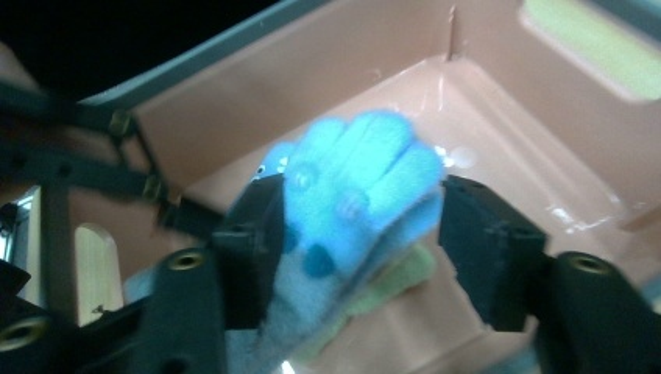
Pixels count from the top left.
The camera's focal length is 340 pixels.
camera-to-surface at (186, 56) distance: 7 inches
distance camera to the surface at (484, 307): 3 inches
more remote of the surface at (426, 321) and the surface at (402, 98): the surface at (402, 98)
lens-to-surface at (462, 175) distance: 8 inches
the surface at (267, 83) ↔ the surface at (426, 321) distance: 7 inches
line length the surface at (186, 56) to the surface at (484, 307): 7 inches
